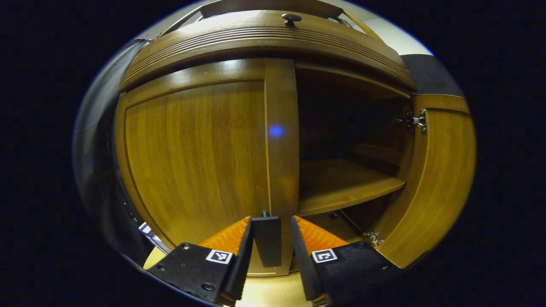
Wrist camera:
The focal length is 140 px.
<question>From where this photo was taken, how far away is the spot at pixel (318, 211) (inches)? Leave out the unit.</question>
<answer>6.5</answer>
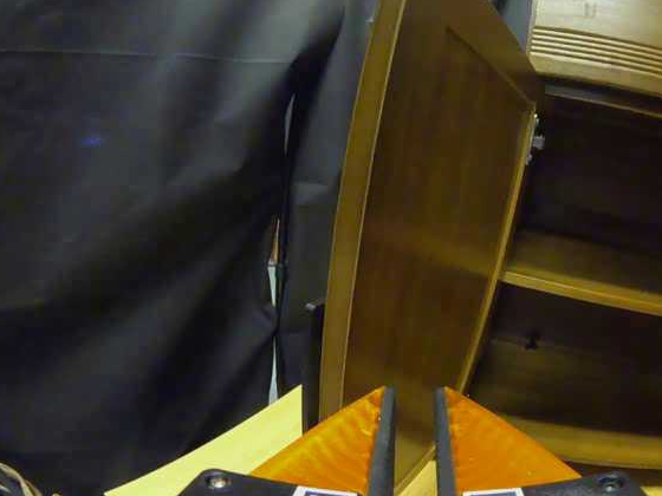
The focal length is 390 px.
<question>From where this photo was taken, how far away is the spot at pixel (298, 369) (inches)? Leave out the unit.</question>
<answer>32.4</answer>
